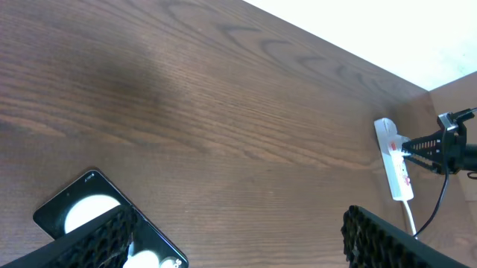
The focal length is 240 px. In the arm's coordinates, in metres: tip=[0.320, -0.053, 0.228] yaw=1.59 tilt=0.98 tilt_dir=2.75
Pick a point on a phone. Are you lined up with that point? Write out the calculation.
Phone: at (92, 196)
Where the gripper would land if lowered straight down: (134, 231)
Offset right in the image ≈ -0.051 m
Offset up in the image ≈ 0.035 m
Image right, in the arm's axes = (cos(yaw), sin(yaw)) = (cos(1.59), sin(1.59)) = (-0.019, 1.000)
Image up, in the arm's axes = (-sin(yaw), cos(yaw)) = (-1.000, -0.019)
Move = offset right × image right + offset up × image up = -0.051 × (-0.019, 1.000) + 0.035 × (-1.000, -0.019) = (-0.034, -0.052) m
Target = tip + move = (0.320, -0.053) + (-0.034, -0.052) = (0.286, -0.105) m
Distance to move = √((-0.034)² + (-0.052)²) = 0.062 m
Lined up (within 0.02 m)? 0.062 ≥ 0.02, so no
